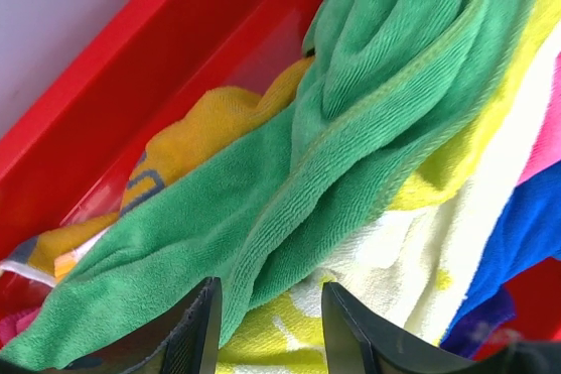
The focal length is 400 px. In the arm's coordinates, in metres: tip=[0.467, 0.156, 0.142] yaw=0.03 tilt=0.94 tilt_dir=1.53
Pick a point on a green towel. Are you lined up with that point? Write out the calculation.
Green towel: pixel (403, 71)
Where the gripper would land if lowered vertically: (265, 288)
Offset right in the picture ≈ 0.050 m
Offset up in the picture ≈ 0.085 m
Picture right, in the arm's axes = (cos(yaw), sin(yaw)) = (cos(0.03), sin(0.03)) = (1.000, 0.030)
Picture up, in the arm's axes = (-sin(yaw), cos(yaw)) = (-0.030, 1.000)
Move = offset right × picture right + offset up × picture up = 0.050 × (1.000, 0.030) + 0.085 × (-0.030, 1.000) = (0.047, 0.087) m
Goal = tip + move = (0.467, 0.156) + (0.047, 0.087) = (0.514, 0.243) m
Distance to move = √(0.047² + 0.087²) = 0.099 m
Lined up (within 0.02 m)? 0.099 ≥ 0.02, so no
